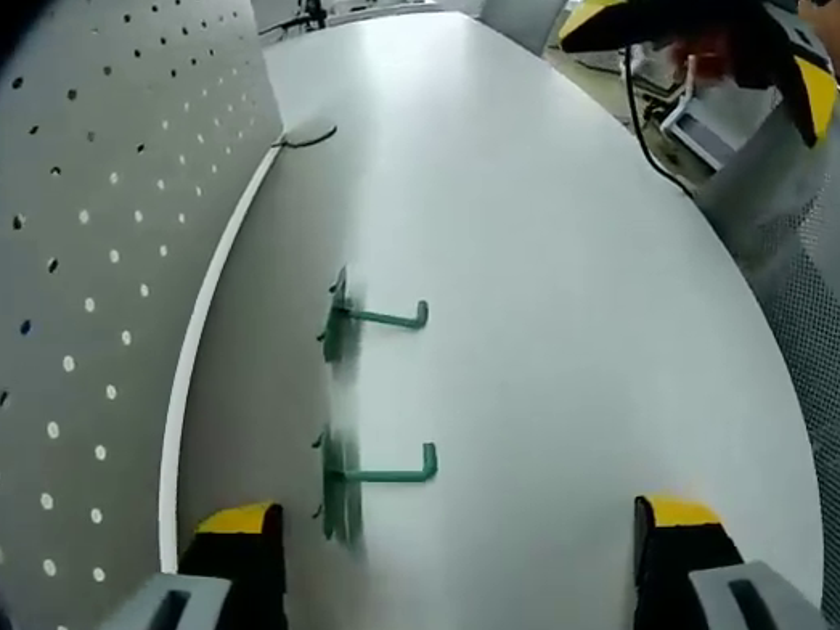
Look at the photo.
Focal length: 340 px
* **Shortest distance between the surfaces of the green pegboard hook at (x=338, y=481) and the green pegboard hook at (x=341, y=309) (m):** 0.031 meters
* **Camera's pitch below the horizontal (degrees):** 56 degrees
